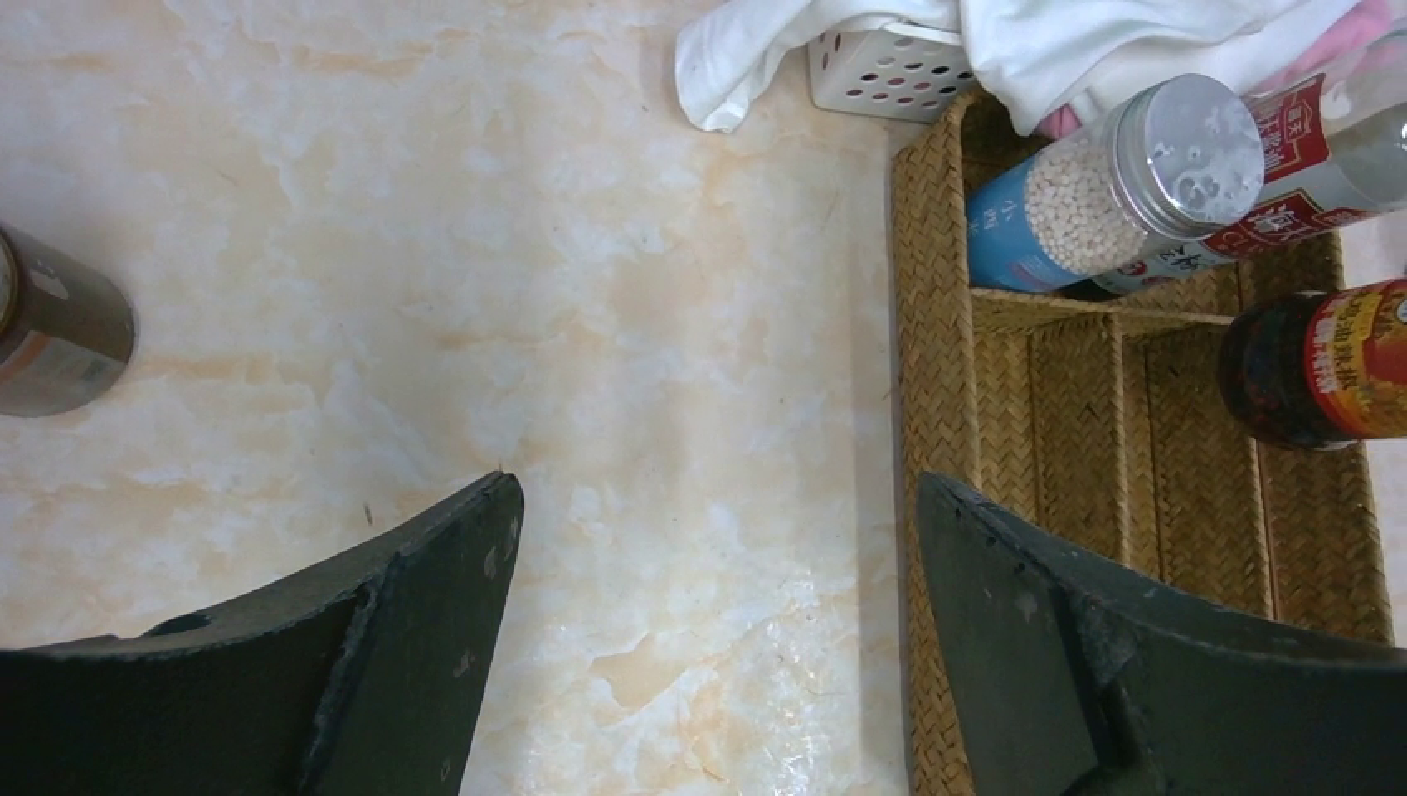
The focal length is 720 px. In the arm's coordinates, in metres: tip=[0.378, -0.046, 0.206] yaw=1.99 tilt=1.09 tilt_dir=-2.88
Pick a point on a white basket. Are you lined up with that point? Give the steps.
White basket: at (891, 73)
Going straight down, the gripper lands at: (599, 516)
Gap right in the picture ~ 0.128 m
Gap up in the picture ~ 0.212 m
Picture right, in the arm's axes = (cos(yaw), sin(yaw)) = (cos(1.99), sin(1.99)) = (-0.407, 0.913)
Picture up, in the arm's axes = (-sin(yaw), cos(yaw)) = (-0.913, -0.407)
Move = gap right * picture right + gap up * picture up = 0.128 * (-0.407, 0.913) + 0.212 * (-0.913, -0.407) = (-0.246, 0.031) m
Goal = tip + move = (0.378, -0.046) + (-0.246, 0.031) = (0.132, -0.015) m
Length of the move = sqrt((-0.246)**2 + 0.031**2) = 0.248 m
Lined up (within 0.02 m)? 0.248 >= 0.02, so no
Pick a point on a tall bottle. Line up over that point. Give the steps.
Tall bottle: at (1331, 123)
Going straight down, the gripper lands at: (599, 516)
Gap right in the picture ~ 0.246 m
Gap up in the picture ~ 0.142 m
Picture right, in the arm's axes = (cos(yaw), sin(yaw)) = (cos(1.99), sin(1.99)) = (-0.407, 0.913)
Picture up, in the arm's axes = (-sin(yaw), cos(yaw)) = (-0.913, -0.407)
Move = gap right * picture right + gap up * picture up = 0.246 * (-0.407, 0.913) + 0.142 * (-0.913, -0.407) = (-0.230, 0.167) m
Goal = tip + move = (0.378, -0.046) + (-0.230, 0.167) = (0.148, 0.121) m
Length of the move = sqrt((-0.230)**2 + 0.167**2) = 0.284 m
Already lined up (within 0.02 m)? 0.284 >= 0.02, so no
